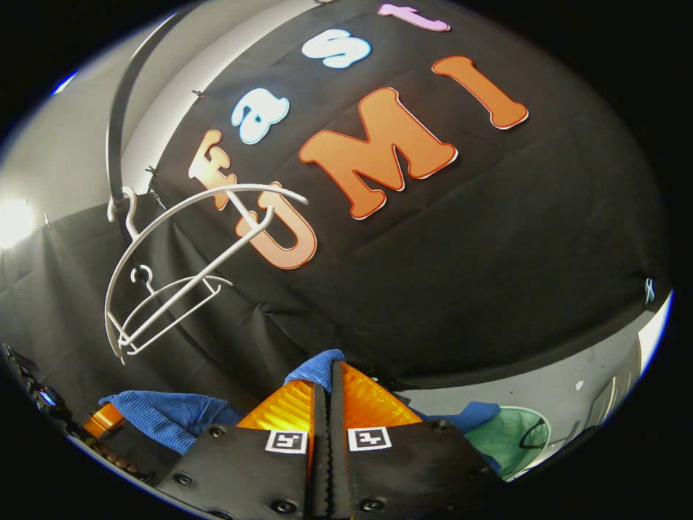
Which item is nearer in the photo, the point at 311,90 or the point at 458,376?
the point at 311,90

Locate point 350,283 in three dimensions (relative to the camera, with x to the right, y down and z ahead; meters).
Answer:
(0.016, 0.098, 0.858)

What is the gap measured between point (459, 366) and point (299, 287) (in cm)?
100.3

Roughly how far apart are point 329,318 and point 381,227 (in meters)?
0.541

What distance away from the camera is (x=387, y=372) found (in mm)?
1256

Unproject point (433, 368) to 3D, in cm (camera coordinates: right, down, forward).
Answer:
(51.1, 69.1, 114.0)

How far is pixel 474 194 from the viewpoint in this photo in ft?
1.922

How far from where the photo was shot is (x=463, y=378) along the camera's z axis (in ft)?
3.725

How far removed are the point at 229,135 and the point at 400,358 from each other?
4.653ft

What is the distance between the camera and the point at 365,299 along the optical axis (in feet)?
2.907

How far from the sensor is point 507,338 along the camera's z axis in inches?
32.76

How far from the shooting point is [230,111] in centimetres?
67.7

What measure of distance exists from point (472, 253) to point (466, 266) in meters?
0.059

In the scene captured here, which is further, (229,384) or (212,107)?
(229,384)

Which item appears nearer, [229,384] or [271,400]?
[271,400]

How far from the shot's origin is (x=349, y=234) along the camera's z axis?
0.750m

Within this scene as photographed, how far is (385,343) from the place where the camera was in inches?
40.77

